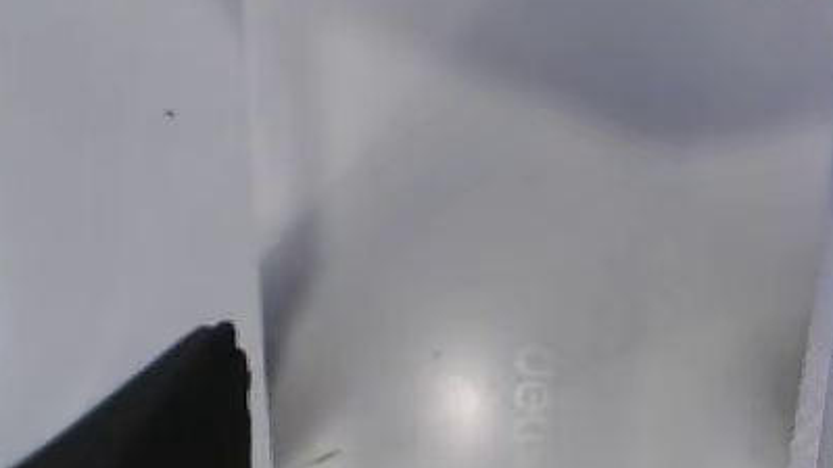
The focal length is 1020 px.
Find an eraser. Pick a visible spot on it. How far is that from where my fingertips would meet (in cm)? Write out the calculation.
Where the fingertips would meet: at (542, 385), depth ~ 12.1 cm
Eraser: at (548, 230), depth ~ 10.9 cm
Forward = object depth - fingertip depth = 10.9 - 12.1 = -1.2 cm
Right of the fingertips ~ 0.1 cm
Down from the fingertips ~ -1.9 cm
Distance = sqrt(forward**2 + right**2 + down**2) = sqrt((-1.2)**2 + 0.1**2 + (-1.9)**2) = 2.2 cm
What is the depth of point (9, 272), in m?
0.149
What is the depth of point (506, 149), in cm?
10.6
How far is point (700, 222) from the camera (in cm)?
10.8
